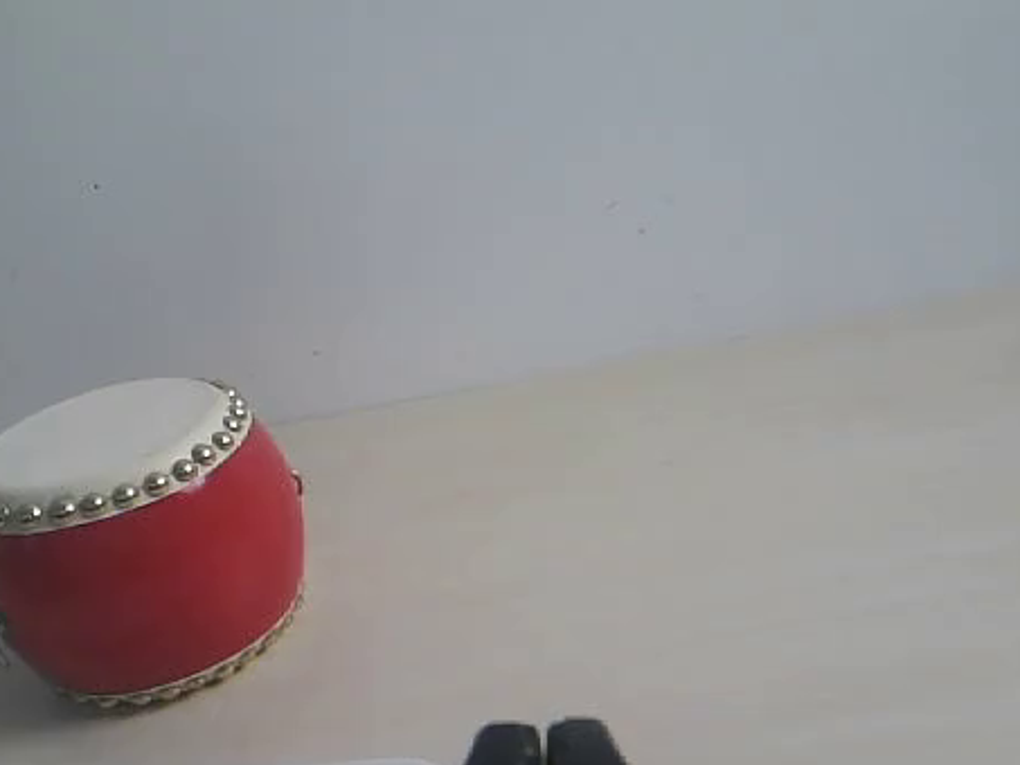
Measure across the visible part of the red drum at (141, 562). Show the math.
Real size ≈ 14.0 cm
Endpoints: (99, 390), (175, 696)
Size in the image = sqrt((175 - 99)^2 + (696 - 390)^2) = 315 px
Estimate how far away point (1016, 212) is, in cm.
66.5
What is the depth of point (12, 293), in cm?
66.5
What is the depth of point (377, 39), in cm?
59.9
